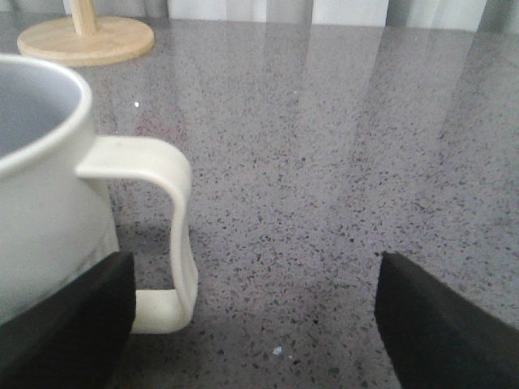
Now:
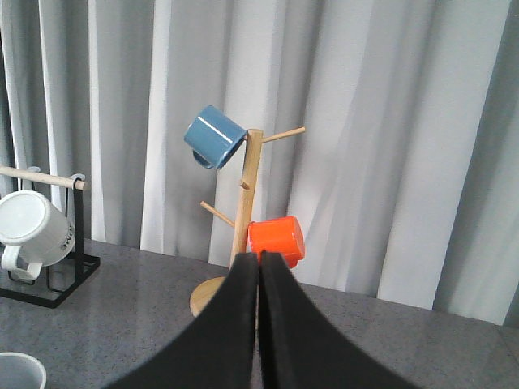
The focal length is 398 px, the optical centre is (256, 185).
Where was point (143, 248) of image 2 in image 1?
out of view
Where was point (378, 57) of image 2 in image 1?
out of view
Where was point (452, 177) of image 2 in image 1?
out of view
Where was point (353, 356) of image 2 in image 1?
on the gripper
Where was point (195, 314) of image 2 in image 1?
[26, 53]
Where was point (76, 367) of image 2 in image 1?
out of view
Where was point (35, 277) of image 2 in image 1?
out of view
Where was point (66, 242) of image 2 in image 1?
out of view
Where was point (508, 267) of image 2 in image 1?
out of view
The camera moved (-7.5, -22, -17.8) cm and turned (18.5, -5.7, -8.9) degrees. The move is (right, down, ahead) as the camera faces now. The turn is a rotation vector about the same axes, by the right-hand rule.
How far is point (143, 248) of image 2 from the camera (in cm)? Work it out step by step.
Match in image 1: out of view, so can't triangulate
Depth by eye ≈ 77.9 cm
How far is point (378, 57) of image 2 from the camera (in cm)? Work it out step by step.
Match in image 1: out of view, so can't triangulate
Depth by eye ≈ 58.8 cm
